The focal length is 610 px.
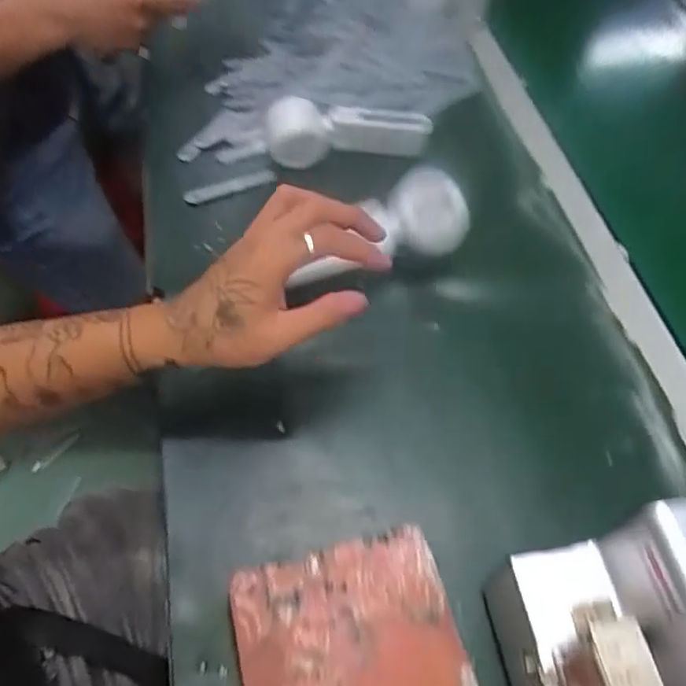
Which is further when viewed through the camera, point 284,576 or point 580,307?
point 580,307

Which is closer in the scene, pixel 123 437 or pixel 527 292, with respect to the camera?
pixel 527 292

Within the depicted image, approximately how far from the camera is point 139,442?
49.49 inches

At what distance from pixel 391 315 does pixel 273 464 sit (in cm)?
16.3

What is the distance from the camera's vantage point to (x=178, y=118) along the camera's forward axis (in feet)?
2.68

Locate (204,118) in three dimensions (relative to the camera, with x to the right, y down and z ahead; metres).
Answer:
(-0.173, -0.281, 0.768)

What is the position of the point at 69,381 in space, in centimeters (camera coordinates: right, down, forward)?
(-18.3, 2.6, 41.2)

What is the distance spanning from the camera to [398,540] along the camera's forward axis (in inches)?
15.60

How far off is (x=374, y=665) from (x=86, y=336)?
0.911ft

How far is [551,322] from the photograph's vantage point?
50.5 cm

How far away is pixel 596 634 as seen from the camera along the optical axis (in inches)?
12.37

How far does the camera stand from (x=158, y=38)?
2.433 ft

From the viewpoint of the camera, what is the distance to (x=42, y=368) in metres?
0.41

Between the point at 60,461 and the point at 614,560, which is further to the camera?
the point at 60,461

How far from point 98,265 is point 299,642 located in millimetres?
769

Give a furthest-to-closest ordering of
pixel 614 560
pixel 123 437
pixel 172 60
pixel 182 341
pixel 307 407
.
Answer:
pixel 123 437
pixel 172 60
pixel 307 407
pixel 182 341
pixel 614 560

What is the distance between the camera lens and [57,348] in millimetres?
412

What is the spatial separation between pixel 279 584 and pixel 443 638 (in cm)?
10.4

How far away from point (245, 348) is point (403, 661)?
0.21 meters

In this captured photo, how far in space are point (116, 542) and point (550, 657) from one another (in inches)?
16.46

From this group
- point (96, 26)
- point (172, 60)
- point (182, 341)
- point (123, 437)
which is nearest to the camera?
point (182, 341)

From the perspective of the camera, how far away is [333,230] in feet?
1.33

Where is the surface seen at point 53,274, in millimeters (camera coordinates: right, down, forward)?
(-444, -106, 945)
